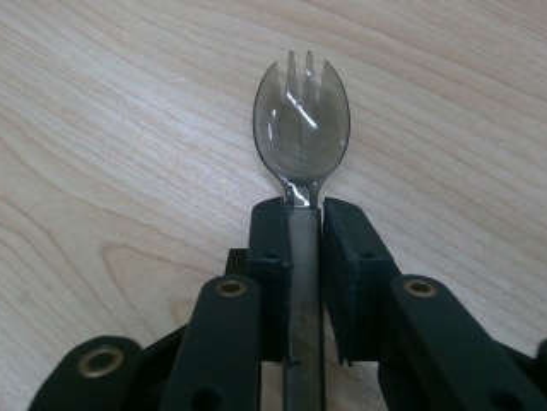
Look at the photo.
Q1. camera to the surface at (419, 201) distance pls
Give it in centimeters.
A1. 11.8

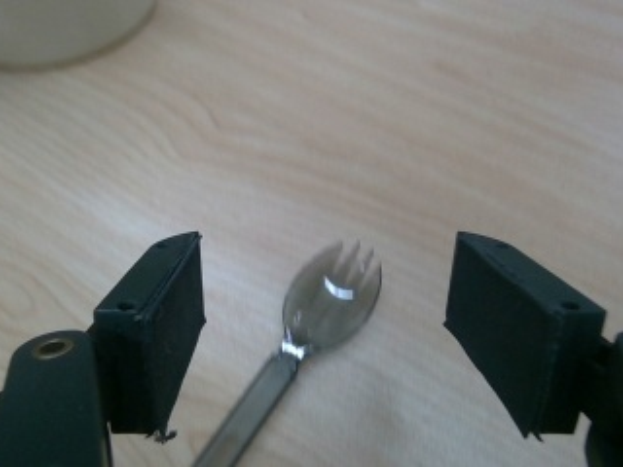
Q2. camera to the metal spork at pixel (333, 292) distance pls
Give it in centimeters.
A2. 16.6

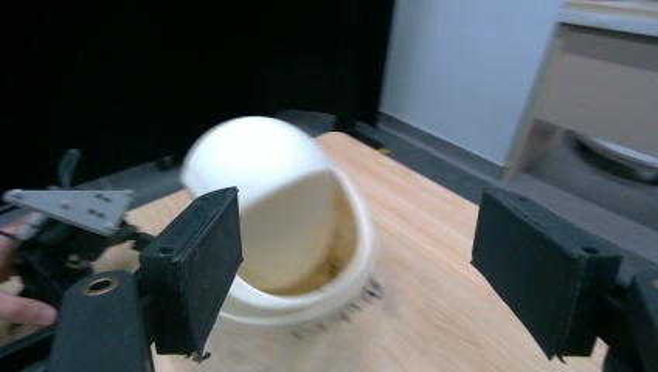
Q3. camera to the bin at pixel (272, 210) distance pls
Give it in centimeters.
A3. 20.1

